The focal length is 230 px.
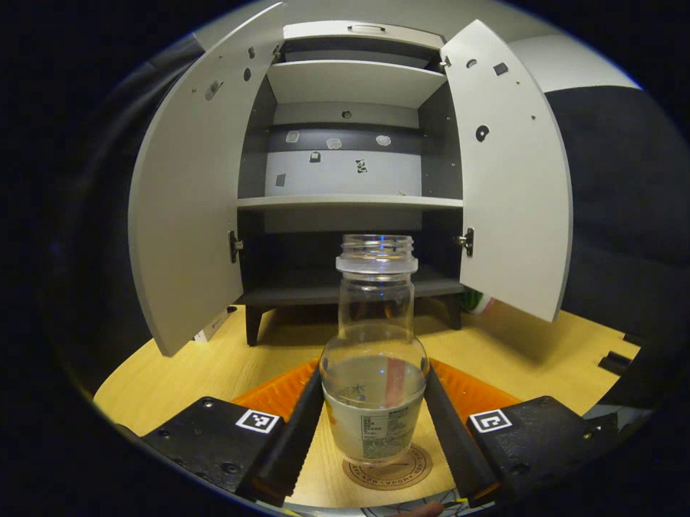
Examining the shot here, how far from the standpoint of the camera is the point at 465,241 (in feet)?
1.368

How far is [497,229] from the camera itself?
328mm

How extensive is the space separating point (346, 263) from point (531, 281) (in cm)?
30.9

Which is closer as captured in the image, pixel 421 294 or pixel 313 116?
pixel 421 294

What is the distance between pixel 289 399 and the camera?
0.094m

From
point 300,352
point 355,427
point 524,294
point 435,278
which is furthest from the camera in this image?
point 435,278

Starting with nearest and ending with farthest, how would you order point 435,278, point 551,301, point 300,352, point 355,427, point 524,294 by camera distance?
point 355,427, point 551,301, point 524,294, point 300,352, point 435,278

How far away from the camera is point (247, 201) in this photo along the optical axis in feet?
1.256

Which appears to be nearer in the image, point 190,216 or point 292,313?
point 190,216

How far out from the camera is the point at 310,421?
89mm

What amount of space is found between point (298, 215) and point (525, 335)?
68.7 centimetres

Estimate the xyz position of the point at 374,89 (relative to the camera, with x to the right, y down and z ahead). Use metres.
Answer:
(0.064, -0.581, 0.510)

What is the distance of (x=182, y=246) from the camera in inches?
8.44

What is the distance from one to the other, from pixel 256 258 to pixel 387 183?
1.453ft

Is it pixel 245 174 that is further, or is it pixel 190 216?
pixel 245 174

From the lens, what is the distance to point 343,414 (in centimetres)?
9.9

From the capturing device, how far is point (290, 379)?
0.115m

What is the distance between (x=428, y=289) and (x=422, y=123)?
1.957ft

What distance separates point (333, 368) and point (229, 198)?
0.353 metres

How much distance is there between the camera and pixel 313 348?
43.3 cm

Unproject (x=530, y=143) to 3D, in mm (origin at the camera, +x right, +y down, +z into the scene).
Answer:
(267, -201, 217)

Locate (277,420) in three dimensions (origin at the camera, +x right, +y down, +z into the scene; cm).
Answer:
(-3.1, 7.4, 6.8)

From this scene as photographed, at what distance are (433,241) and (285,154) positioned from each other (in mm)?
521
